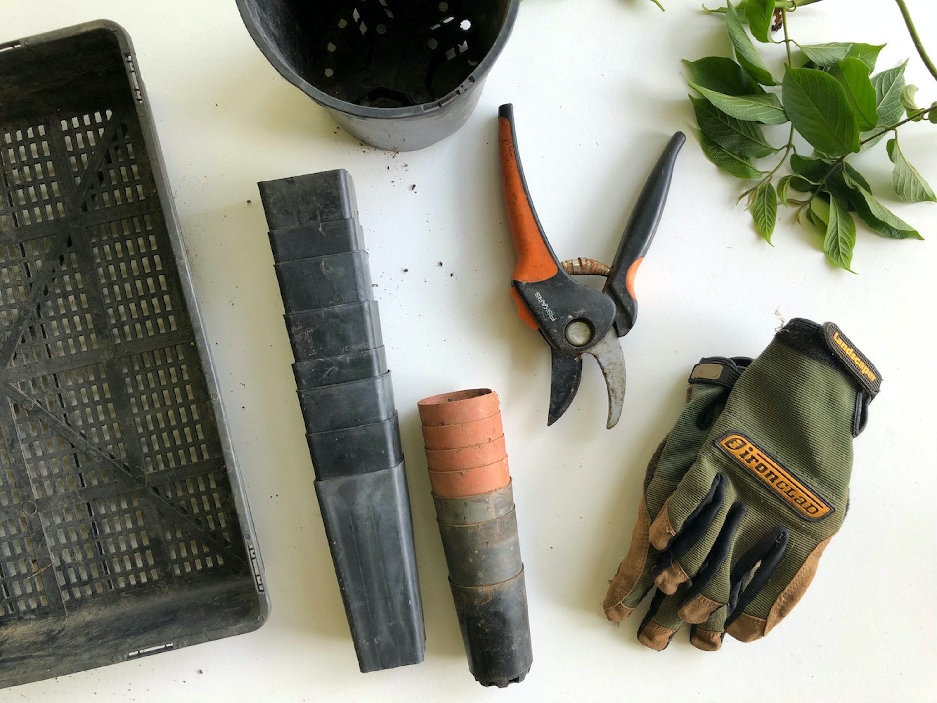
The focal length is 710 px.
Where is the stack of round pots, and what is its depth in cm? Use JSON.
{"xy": [479, 532], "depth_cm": 42.0}
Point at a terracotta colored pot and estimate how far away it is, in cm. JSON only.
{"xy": [458, 407], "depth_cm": 40.9}
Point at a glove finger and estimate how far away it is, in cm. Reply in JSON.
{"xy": [632, 572], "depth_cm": 44.9}
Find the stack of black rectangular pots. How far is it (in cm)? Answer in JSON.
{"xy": [348, 410], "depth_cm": 41.5}
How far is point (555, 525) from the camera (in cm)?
46.8
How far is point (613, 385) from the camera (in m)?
0.447
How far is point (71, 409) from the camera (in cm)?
45.8
